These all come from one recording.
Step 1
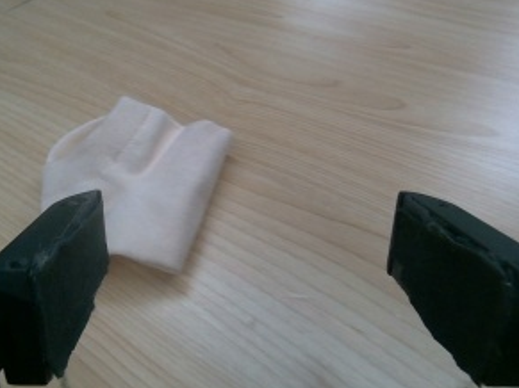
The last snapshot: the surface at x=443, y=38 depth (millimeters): 287
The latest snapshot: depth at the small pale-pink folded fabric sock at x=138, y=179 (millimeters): 187
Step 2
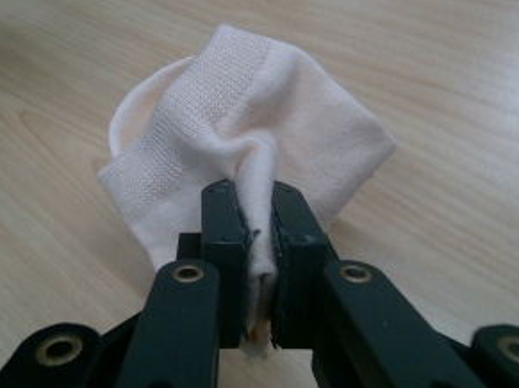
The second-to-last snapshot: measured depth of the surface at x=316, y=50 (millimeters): 280
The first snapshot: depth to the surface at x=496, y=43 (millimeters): 282
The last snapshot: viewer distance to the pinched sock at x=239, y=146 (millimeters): 96
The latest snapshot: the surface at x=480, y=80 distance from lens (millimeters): 196
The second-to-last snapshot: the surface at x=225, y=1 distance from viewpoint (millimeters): 331
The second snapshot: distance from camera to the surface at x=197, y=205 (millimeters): 103
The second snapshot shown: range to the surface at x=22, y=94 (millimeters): 199
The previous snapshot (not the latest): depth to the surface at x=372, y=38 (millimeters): 288
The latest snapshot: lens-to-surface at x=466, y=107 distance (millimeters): 187
